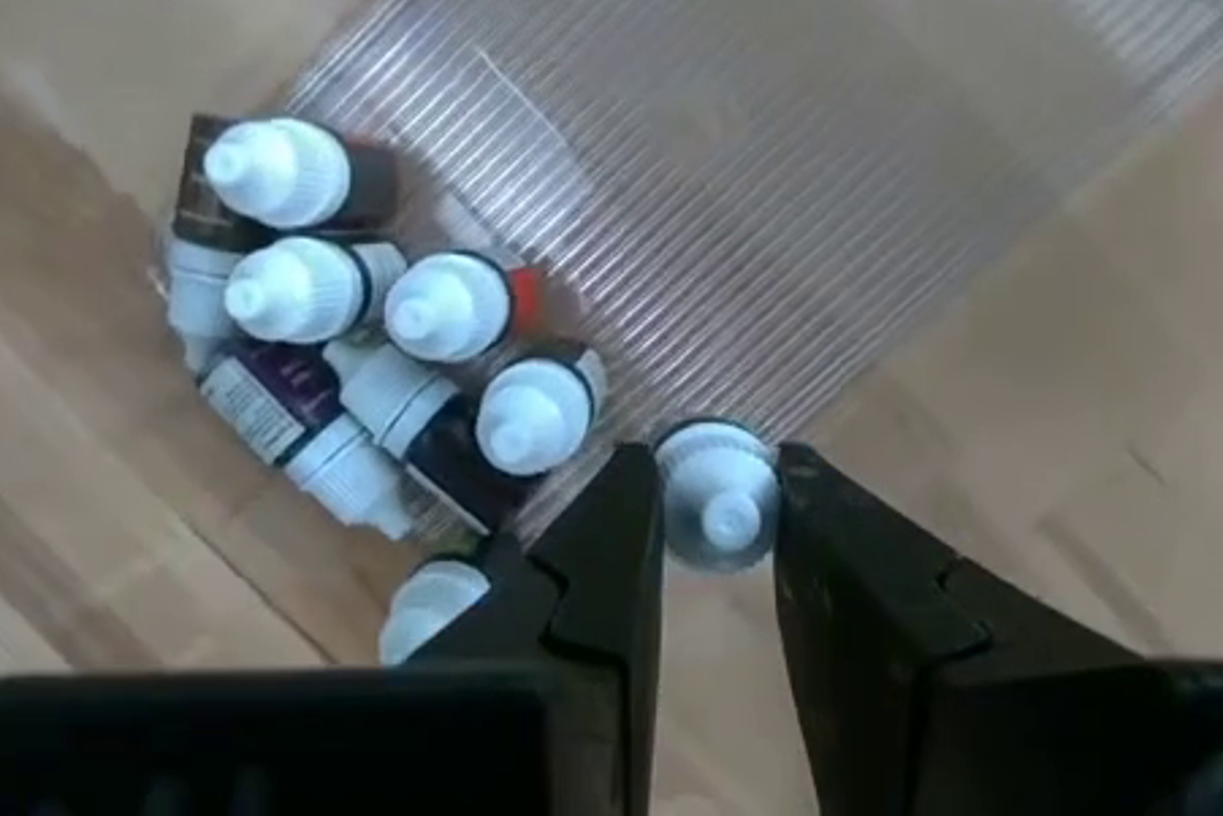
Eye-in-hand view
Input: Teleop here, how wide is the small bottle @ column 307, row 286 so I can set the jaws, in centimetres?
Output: 1.6cm
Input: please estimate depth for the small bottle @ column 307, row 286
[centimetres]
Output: 14.0cm
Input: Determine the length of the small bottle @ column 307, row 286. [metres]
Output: 0.026m
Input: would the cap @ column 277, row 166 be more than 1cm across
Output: yes
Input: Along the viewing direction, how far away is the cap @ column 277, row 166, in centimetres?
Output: 13.7cm
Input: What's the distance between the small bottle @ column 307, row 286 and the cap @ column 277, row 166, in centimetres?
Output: 1.9cm
